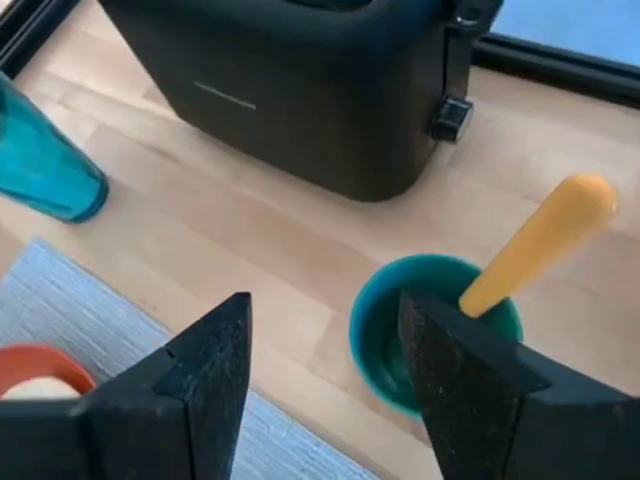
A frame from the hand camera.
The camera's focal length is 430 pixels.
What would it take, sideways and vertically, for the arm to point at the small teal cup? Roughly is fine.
right 6 cm, down 11 cm

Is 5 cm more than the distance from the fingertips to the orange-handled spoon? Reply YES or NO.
NO

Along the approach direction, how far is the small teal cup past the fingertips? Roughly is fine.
around 15 cm

